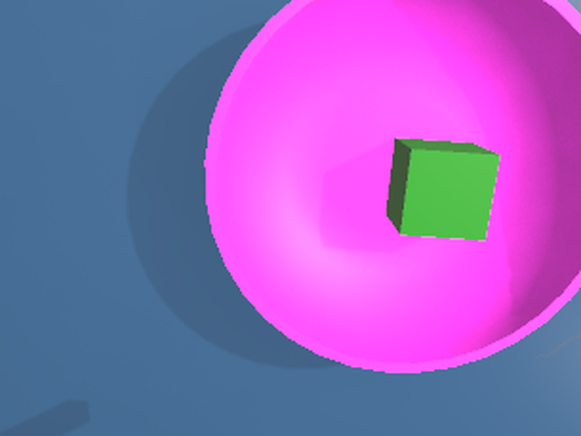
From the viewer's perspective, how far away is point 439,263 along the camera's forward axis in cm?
20.8

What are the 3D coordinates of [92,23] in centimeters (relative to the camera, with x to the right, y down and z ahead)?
(-6.0, -5.9, 19.2)

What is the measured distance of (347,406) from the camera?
227 millimetres

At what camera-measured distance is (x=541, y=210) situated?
0.20 meters

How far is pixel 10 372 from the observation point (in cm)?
22.0

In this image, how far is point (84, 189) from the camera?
0.20m

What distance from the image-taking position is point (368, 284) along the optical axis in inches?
8.14

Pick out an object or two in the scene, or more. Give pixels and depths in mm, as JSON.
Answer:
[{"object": "bowl", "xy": [416, 82], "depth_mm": 195}, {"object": "block", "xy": [440, 189], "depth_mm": 178}]

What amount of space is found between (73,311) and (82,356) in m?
0.02

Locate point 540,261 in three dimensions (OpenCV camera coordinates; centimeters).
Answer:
(7.7, 1.4, 19.5)

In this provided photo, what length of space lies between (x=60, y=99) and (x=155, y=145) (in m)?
0.03

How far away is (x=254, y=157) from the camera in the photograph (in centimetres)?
19.1

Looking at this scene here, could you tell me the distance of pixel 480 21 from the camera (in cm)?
18.2
